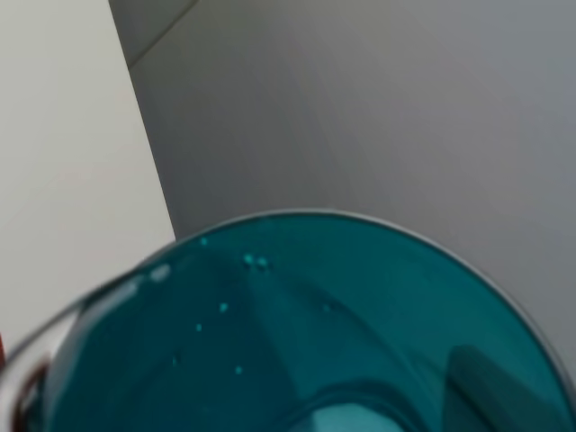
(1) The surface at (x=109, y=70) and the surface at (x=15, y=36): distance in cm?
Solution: They're about 4.5 cm apart.
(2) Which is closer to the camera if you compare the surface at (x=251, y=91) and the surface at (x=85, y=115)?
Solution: I'd say the surface at (x=85, y=115).
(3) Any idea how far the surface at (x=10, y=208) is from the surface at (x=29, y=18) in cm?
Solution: Around 9.3 cm.
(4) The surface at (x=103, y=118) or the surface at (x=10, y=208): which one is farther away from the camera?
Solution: The surface at (x=103, y=118) is further away.
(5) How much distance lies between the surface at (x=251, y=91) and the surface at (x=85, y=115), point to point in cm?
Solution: About 15.4 cm apart.
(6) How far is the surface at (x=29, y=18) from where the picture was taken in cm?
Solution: About 25.1 cm from the camera.
